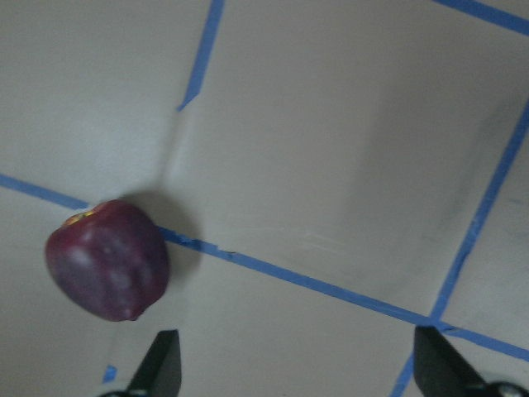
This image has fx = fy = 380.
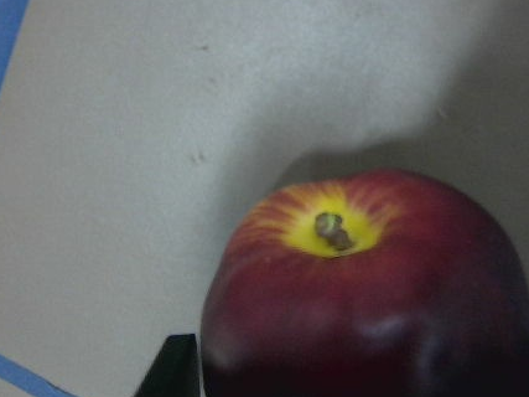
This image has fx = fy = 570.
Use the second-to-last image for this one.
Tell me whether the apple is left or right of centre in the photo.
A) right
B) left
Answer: B)
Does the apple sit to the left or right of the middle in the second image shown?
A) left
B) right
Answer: B)
